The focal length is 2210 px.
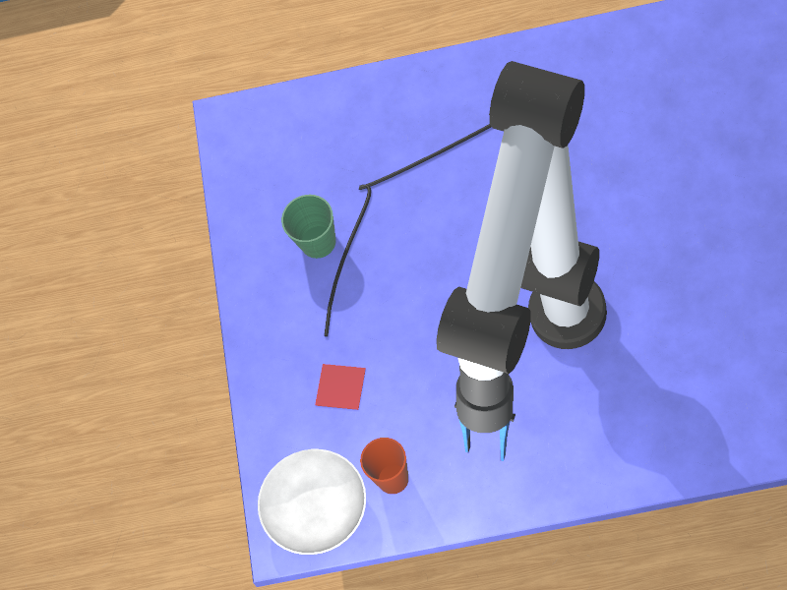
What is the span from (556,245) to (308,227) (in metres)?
0.569

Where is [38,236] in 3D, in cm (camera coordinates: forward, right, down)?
(452.3, -72.7, -12.0)

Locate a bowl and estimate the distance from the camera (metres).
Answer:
(312, 501), 3.453 metres

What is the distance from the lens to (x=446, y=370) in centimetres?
350.8

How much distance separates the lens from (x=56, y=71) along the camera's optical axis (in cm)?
467.3

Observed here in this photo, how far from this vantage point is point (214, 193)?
12.144 feet

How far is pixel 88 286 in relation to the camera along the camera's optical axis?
4.459 meters

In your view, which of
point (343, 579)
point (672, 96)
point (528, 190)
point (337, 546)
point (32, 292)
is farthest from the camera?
point (32, 292)

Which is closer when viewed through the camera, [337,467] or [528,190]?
[528,190]

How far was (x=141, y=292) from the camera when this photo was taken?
14.547ft

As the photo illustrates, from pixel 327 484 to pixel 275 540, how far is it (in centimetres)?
12.8

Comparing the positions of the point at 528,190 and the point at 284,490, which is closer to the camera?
the point at 528,190

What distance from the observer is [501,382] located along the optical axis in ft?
10.029

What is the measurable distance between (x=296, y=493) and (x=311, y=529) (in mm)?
65

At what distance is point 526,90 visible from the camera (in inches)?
114.50

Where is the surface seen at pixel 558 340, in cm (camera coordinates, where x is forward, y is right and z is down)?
(346.2, 25.8, 7.2)

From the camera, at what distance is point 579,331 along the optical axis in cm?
345.9

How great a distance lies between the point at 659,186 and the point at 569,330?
30.1 centimetres
